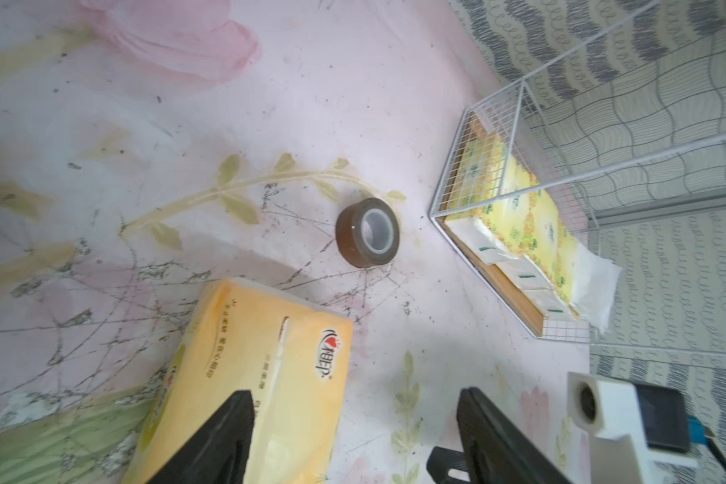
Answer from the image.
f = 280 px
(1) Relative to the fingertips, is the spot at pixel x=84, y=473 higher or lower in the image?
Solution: lower
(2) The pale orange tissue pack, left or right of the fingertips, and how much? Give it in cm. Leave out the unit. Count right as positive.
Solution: -5.1
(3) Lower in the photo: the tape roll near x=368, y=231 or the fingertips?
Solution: the fingertips
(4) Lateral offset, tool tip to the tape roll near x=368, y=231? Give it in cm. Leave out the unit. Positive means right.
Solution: 1.0
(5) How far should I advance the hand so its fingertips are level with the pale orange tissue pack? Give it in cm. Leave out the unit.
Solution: 5.6
